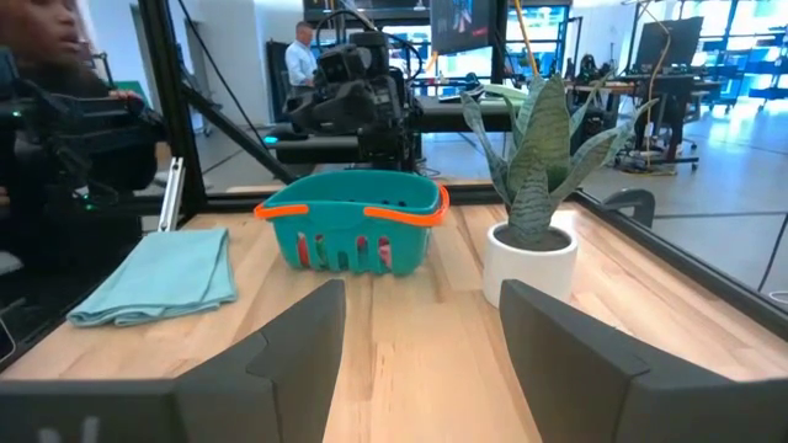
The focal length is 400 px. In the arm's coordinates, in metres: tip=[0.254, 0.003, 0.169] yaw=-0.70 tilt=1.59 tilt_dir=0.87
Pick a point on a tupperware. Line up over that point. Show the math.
Tupperware: pixel (353, 222)
Where the gripper would land: below the picture
Gap right in the picture ≈ -0.059 m
Gap up in the picture ≈ 0.343 m
Picture right, in the arm's axes = (cos(yaw), sin(yaw)) = (cos(-0.70), sin(-0.70)) = (0.765, -0.644)
Picture up, in the arm's axes = (-sin(yaw), cos(yaw)) = (0.644, 0.765)
Move = gap right × picture right + gap up × picture up = -0.059 × (0.765, -0.644) + 0.343 × (0.644, 0.765) = (0.176, 0.300) m
Target = tip + move = (0.254, 0.003) + (0.176, 0.300) = (0.430, 0.303) m
Distance to move = √(0.176² + 0.300²) = 0.348 m
Lined up before moving (within 0.02 m)? 0.348 ≥ 0.02, so no
